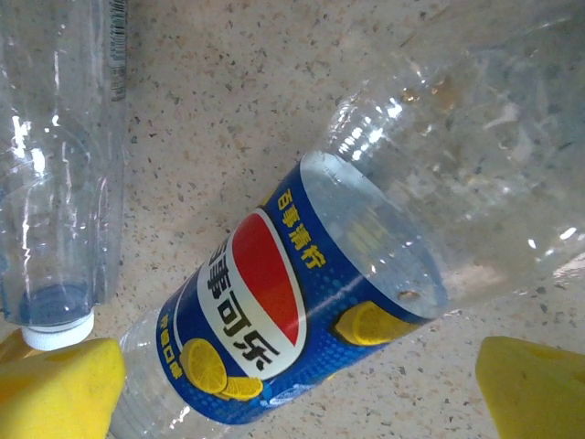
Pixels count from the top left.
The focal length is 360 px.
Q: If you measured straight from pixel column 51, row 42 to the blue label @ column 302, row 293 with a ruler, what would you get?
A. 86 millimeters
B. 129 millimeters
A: B
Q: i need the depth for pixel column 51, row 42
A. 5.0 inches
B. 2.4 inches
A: A
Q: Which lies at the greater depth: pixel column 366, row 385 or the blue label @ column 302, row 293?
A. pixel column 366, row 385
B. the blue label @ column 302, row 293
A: A
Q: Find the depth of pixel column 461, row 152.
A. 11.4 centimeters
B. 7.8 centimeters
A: A
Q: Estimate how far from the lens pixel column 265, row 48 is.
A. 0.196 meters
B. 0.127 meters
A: B
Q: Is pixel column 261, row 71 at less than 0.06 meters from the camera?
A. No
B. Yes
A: A
